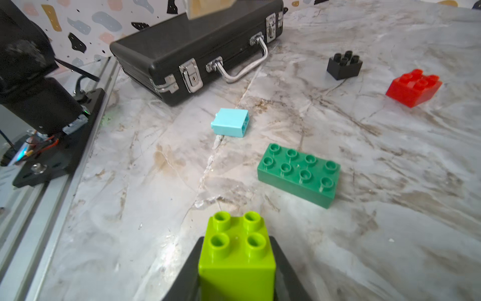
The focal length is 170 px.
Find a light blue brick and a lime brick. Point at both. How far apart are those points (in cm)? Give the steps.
Light blue brick: at (229, 123), depth ~ 20.0 cm
Lime brick: at (238, 261), depth ~ 7.1 cm
Difference across the image ~ 7.3 cm
Depth difference = 20.0 - 7.1 = 12.9 cm
Distance = sqrt(difference across the image**2 + depth difference**2) = sqrt(7.3**2 + 12.9**2) = 14.8 cm
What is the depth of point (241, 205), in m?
0.151
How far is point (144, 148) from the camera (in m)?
0.220
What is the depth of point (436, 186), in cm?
13.7
